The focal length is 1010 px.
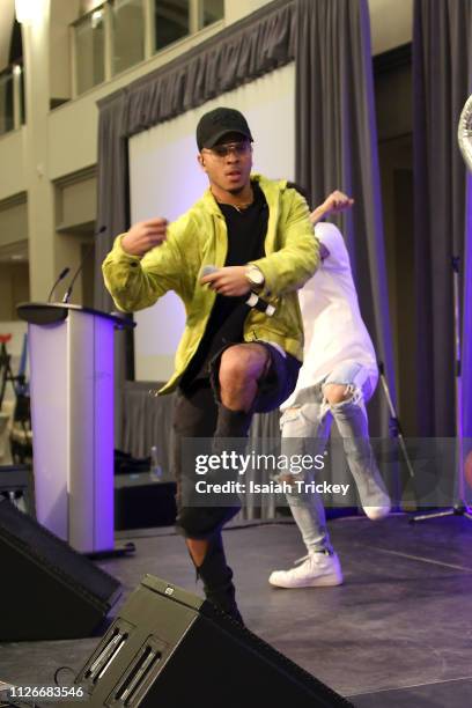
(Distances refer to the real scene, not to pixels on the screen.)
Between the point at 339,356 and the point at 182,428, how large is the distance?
1066mm

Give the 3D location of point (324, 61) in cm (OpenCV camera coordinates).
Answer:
(54, -179, 618)

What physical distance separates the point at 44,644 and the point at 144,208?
593 cm

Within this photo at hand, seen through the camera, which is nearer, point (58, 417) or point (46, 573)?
point (46, 573)

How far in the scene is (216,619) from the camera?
6.08 ft

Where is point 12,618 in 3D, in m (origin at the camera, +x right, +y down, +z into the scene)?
(-0.65, 0.77, 2.92)

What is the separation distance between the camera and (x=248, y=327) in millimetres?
2633

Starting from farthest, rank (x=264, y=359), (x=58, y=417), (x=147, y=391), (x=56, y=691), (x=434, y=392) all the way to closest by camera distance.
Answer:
(x=147, y=391) > (x=434, y=392) > (x=58, y=417) > (x=264, y=359) > (x=56, y=691)

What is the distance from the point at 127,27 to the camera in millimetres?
9500

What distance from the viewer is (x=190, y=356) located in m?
2.63

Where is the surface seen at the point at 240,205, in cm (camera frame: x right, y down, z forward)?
(1, -40, 271)

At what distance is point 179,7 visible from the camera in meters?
8.59

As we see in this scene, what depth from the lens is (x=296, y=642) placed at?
2.87 metres

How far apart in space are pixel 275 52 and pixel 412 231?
186cm

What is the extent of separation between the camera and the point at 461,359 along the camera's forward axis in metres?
5.15

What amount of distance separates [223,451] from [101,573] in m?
0.87

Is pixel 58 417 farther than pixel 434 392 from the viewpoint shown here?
No

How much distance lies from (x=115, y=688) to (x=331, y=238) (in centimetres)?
208

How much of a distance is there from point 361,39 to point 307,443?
10.3 feet

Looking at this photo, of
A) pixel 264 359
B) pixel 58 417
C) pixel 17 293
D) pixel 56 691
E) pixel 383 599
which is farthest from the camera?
pixel 17 293

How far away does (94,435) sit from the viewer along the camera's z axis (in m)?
4.26

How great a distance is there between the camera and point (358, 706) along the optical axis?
2213 millimetres

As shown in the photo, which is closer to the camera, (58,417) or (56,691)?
(56,691)
